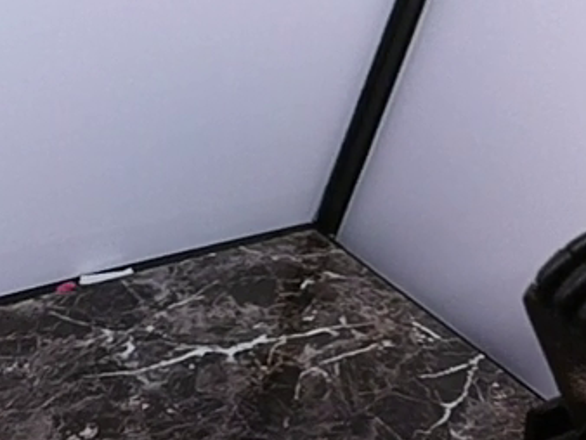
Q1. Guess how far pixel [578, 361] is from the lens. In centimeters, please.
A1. 7.6 centimeters

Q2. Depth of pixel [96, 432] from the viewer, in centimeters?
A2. 42.9 centimeters

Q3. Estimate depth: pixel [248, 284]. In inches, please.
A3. 26.4 inches

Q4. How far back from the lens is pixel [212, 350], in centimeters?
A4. 55.7 centimeters

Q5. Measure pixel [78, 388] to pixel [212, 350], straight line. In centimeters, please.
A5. 14.0 centimeters

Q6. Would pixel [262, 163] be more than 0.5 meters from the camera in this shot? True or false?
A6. true

